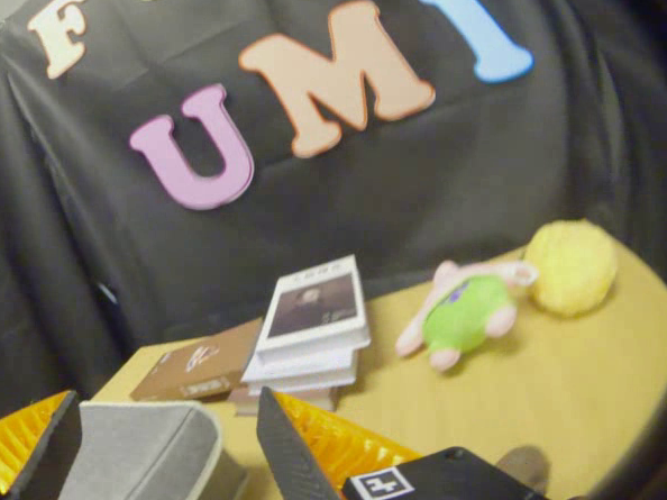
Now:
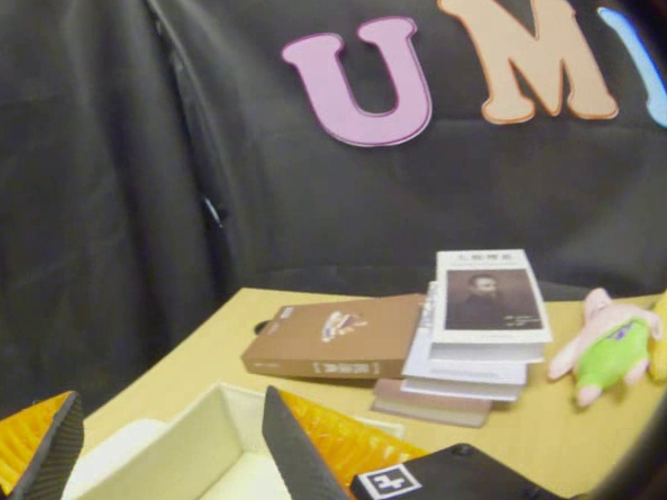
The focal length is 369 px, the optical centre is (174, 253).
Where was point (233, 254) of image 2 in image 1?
[129, 322]
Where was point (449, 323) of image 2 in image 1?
[272, 332]
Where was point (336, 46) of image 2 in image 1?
[168, 126]
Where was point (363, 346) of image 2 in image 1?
[215, 368]
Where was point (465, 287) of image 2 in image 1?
[293, 301]
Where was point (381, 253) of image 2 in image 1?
[247, 292]
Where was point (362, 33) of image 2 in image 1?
[185, 109]
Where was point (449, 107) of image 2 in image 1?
[265, 155]
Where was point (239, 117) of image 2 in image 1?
[106, 204]
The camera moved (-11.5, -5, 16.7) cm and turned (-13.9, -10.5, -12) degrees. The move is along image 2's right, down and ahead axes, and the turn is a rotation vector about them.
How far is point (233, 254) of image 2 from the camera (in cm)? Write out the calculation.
Same point in image 1: (129, 322)
Lens distortion: too large to triangulate
Depth ≈ 106.2 cm
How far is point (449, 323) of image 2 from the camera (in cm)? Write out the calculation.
Same point in image 1: (272, 332)
Lens distortion: too large to triangulate
Depth ≈ 36.7 cm
